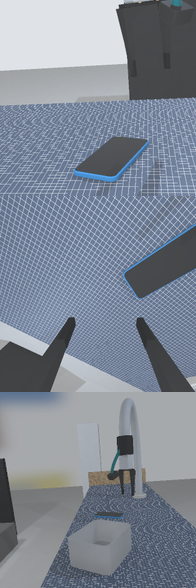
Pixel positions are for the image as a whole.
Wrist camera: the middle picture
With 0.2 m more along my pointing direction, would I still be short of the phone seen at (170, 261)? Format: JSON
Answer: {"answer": false}
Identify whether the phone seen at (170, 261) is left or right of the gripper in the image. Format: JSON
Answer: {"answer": "right"}
